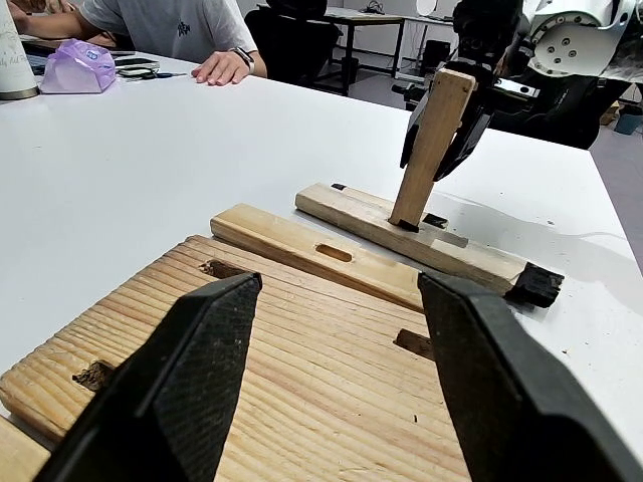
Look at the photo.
depth separation the surface at x=624, y=322 to the surface at x=602, y=236: 3.7in.
the surface at x=248, y=218 to the surface at x=440, y=270 straight line: 6.5in.
d(the surface at x=602, y=236, the surface at x=348, y=195): 11.0in.
camera depth of the surface at x=84, y=87: 20.1in.
range to the surface at x=248, y=218: 9.9in.
nearer the camera, the surface at x=348, y=195 or the surface at x=440, y=270: The surface at x=440, y=270.
the surface at x=524, y=50 observed depth: 10.2in.
